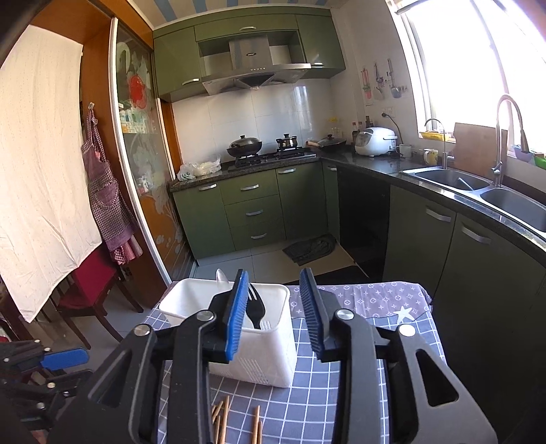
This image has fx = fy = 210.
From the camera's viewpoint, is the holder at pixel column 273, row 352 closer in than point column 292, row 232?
yep

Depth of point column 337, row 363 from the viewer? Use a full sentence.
The camera is separated from point column 337, row 363 by 24.9 cm.

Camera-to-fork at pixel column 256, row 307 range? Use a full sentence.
The scene depth at the fork at pixel column 256, row 307 is 22.3 cm.

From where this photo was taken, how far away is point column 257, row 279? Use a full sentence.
From the lens, point column 257, row 279 is about 161.6 cm away.

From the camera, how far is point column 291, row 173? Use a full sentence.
The z-distance from the camera to point column 291, row 173 is 166.9 cm.

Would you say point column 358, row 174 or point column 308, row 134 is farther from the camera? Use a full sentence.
From the camera's viewpoint, the farther of point column 358, row 174 and point column 308, row 134 is point column 308, row 134.

